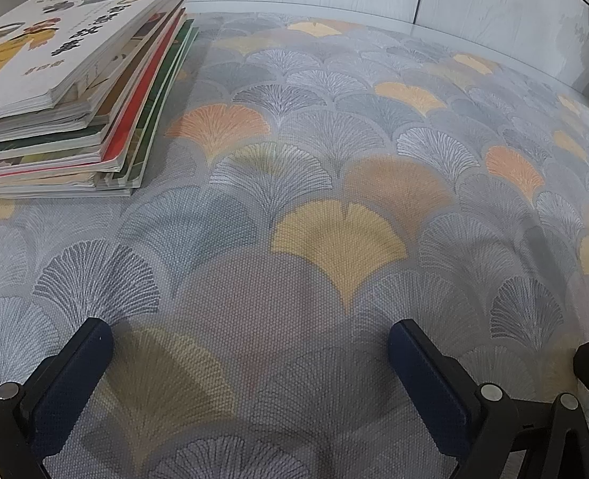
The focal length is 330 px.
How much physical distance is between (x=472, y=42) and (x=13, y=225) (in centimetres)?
55.1

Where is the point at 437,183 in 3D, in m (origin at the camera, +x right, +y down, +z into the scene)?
(0.077, -0.029, 0.162)

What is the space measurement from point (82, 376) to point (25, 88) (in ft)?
0.332

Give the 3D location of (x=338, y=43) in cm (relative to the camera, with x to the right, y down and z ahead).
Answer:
(4.6, -17.7, 26.0)

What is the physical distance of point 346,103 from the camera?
0.195 meters

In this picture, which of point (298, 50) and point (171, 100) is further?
point (298, 50)

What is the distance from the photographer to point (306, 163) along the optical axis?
15.7 centimetres

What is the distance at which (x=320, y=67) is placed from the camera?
0.224 meters

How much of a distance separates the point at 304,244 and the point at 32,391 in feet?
0.353

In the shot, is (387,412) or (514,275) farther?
(514,275)

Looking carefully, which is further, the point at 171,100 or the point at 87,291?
the point at 171,100

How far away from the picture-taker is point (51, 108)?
8.2cm

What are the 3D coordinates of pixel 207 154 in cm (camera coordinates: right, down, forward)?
(-4.3, -4.2, 15.4)

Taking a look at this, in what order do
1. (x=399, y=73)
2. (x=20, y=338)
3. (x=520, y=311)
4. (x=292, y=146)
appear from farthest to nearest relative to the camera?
(x=399, y=73)
(x=292, y=146)
(x=520, y=311)
(x=20, y=338)

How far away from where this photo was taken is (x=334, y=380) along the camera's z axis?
102 millimetres

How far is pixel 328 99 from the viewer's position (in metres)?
0.195

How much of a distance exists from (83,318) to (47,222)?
0.055 m

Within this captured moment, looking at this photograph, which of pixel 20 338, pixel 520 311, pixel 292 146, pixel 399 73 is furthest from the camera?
pixel 399 73

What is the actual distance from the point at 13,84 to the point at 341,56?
240 millimetres

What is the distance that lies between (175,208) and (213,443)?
0.311ft

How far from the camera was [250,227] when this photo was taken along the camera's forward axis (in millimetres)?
132

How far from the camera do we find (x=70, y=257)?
0.112 meters

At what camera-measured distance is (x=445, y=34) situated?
35.7 centimetres
